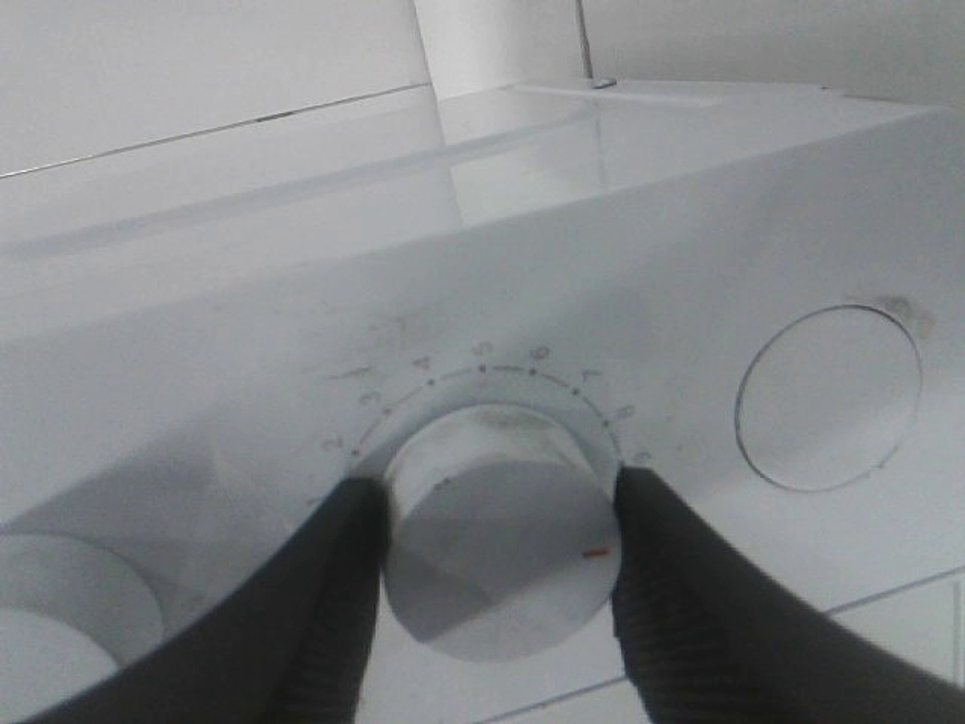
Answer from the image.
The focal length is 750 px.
> How far in front of the tool tip does the round button at (833,388) sit along the tool axis, ignoring sideways offset? Report lengths in centimeters. Just the number.
1.5
> What left/right and up/down correction puts the round button at (833,388) dead ahead of the jaws? Report lengths in centimeters. Just the number. Positive means left and up.
-6.0, +1.7
